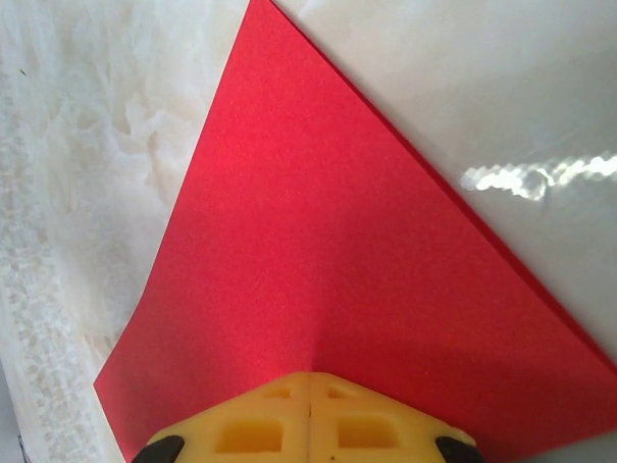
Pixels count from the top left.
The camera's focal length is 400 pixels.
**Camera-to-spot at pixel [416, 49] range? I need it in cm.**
6.1

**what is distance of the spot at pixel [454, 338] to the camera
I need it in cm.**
6.4

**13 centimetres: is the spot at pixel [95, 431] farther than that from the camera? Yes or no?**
Yes.

